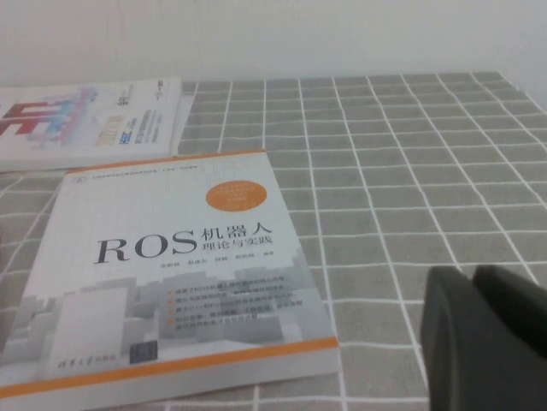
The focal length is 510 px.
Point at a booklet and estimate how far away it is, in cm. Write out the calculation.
Location: (172, 286)
Endpoints: (23, 297), (304, 258)
Size in the image = sqrt((304 - 23)^2 + (297 - 258)^2) = 284 px
Real size: about 18.1 cm
Depth = focal length * real size / size in the image = 510 * 18.1 / 284 = 32.5 cm
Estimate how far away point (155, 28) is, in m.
0.694
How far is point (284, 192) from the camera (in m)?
0.471
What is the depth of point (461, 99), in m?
0.647
